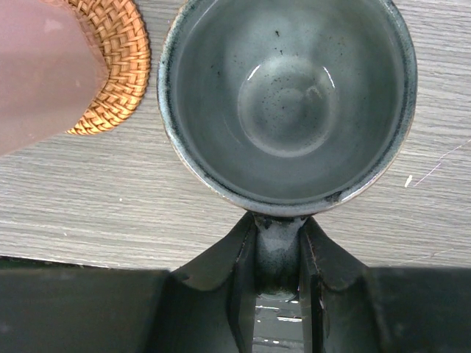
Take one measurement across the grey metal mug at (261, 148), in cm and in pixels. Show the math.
True size: about 6.9 cm
Endpoints: (174, 148), (399, 148)
Apparent size = 399 - 174 = 225 px
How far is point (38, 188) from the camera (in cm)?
21.4
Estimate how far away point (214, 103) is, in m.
0.113
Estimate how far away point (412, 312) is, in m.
0.032
